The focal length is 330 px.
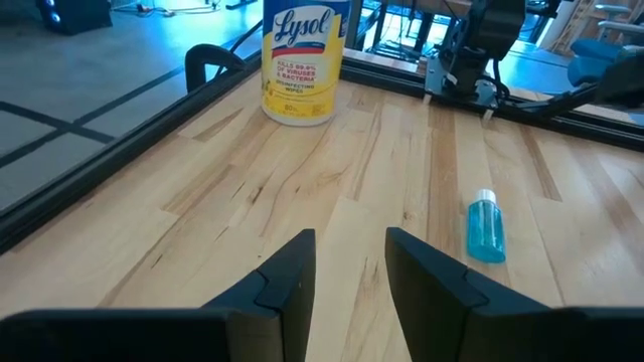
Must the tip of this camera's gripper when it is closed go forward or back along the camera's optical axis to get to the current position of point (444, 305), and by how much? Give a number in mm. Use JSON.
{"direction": "back", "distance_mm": 43}

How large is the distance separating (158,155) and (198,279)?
0.180 metres

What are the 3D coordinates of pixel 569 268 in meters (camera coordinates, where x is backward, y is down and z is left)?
(-0.315, 0.083, -0.240)

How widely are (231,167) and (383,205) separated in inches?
6.92

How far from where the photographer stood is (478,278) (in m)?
0.070

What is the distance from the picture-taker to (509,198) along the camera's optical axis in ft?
1.285

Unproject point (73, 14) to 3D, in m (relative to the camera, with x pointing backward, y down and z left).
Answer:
(-2.862, -1.506, 2.222)

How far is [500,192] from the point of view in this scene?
398 mm

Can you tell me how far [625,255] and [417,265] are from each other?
0.397m

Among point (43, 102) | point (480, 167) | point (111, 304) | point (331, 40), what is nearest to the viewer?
point (111, 304)

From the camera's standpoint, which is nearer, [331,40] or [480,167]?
[331,40]

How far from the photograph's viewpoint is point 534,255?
32.3 cm

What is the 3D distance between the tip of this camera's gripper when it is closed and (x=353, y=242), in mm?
202

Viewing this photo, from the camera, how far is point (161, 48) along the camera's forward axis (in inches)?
115.18

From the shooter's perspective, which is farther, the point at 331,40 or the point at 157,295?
the point at 331,40

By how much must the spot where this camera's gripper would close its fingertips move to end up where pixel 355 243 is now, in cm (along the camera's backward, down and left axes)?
(-19.7, 3.7, -2.0)

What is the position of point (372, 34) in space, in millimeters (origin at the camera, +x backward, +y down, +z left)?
(-2644, -1217, -397)

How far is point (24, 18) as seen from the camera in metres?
3.041

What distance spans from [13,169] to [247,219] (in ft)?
6.243

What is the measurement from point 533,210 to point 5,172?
6.931 ft

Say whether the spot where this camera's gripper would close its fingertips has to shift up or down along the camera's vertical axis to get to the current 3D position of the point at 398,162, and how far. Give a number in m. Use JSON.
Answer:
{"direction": "up", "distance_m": 0.047}

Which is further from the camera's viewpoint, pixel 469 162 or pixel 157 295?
pixel 469 162

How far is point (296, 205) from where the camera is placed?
1.103 feet

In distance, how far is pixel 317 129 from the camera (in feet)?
1.505

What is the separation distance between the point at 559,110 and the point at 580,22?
12.665ft

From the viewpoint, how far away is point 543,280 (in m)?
0.301

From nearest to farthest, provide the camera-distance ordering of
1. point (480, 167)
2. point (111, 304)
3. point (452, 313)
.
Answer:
1. point (452, 313)
2. point (111, 304)
3. point (480, 167)
